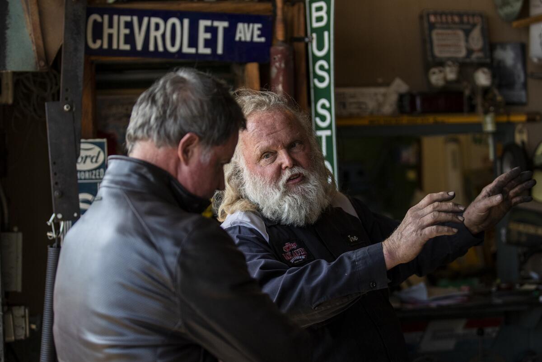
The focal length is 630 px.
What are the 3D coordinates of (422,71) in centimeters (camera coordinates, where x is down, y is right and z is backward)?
(-94, 131, -542)

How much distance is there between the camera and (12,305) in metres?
4.45

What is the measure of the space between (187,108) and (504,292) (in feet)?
14.5

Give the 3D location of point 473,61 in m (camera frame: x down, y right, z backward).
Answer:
(-1.04, 1.76, -5.48)

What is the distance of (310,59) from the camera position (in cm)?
421

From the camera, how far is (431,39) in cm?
538

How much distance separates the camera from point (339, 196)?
9.04 feet

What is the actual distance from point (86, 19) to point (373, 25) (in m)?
2.57

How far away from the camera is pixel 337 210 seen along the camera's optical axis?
8.64 ft

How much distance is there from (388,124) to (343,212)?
8.93 feet

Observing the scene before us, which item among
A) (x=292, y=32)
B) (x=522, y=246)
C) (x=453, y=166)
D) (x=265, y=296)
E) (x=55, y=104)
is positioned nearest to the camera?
(x=265, y=296)

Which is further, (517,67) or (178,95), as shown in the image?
(517,67)

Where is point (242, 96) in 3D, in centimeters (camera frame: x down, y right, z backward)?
(-37, -13, -275)

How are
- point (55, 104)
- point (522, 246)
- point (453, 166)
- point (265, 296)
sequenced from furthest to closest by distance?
point (453, 166) > point (522, 246) > point (55, 104) > point (265, 296)

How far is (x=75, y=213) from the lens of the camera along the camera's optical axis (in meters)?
3.36

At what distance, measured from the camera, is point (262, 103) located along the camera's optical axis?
2.63 m

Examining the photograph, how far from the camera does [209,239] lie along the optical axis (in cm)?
136

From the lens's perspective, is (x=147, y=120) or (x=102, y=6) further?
(x=102, y=6)

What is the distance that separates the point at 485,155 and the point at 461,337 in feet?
7.77

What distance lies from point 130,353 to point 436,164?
21.0 ft

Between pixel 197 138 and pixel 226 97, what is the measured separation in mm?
135

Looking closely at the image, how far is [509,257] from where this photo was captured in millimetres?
5637
